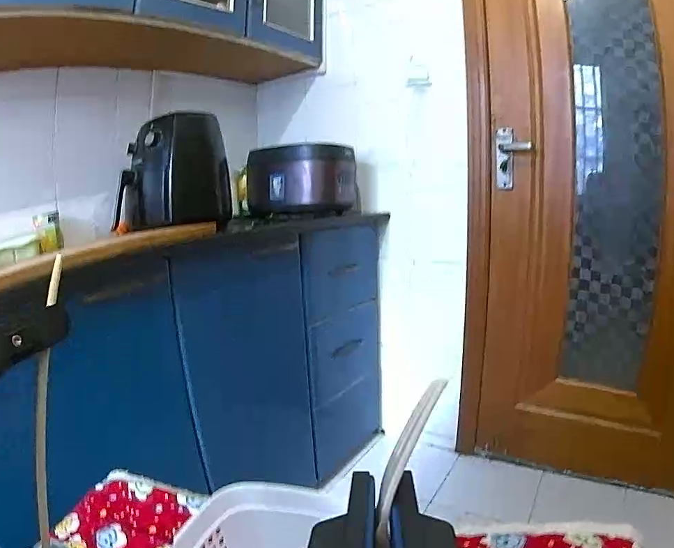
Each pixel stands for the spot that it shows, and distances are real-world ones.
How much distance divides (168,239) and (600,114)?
3.570ft

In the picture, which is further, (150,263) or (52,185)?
(52,185)

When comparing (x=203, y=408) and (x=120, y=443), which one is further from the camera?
(x=203, y=408)

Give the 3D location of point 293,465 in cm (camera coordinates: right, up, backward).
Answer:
(-12.3, -50.2, -105.2)

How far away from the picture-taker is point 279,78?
1.475 metres

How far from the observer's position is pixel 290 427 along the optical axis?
3.390 feet

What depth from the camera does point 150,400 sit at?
2.243 feet

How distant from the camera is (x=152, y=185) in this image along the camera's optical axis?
0.909 metres

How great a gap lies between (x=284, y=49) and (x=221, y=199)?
56.6cm

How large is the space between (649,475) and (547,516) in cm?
38.6

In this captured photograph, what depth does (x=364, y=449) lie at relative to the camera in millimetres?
1392

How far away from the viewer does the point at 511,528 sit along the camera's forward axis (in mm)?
294

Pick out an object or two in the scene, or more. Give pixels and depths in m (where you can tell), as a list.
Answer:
- wooden door (607, 185): 0.981 m
- white basket (238, 533): 0.267 m
- chopstick (42, 450)
- pale plastic fork (412, 429)

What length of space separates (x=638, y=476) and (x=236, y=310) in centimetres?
126.5

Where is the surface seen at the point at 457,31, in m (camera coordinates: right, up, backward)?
(0.333, 0.764, -1.124)

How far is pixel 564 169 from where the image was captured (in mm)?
1038

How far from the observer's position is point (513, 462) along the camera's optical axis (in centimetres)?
122.2

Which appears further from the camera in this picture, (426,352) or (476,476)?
(426,352)
